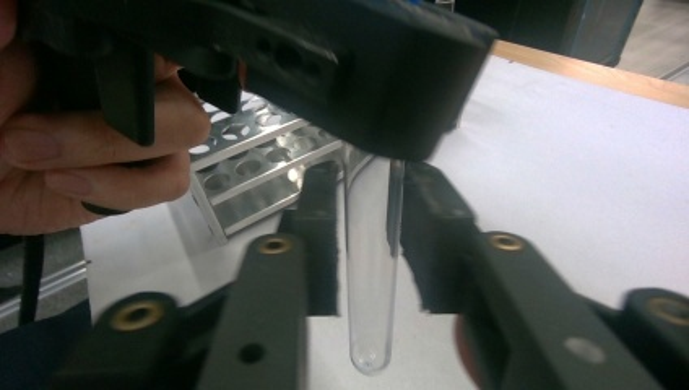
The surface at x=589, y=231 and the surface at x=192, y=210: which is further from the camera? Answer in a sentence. Between the surface at x=192, y=210 and the surface at x=589, y=231, the one that lies farther from the camera is the surface at x=192, y=210.
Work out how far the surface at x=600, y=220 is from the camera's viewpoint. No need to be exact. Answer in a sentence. From the lens, the surface at x=600, y=220 is about 238mm away.
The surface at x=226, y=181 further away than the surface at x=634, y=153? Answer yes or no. no
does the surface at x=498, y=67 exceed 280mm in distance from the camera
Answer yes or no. yes
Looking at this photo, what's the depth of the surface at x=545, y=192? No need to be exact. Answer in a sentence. The distance between the lens and the surface at x=545, y=192 is 262mm.
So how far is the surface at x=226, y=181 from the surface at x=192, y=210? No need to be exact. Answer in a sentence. The vector from the surface at x=226, y=181 to the surface at x=192, y=210 has a length of 66mm.
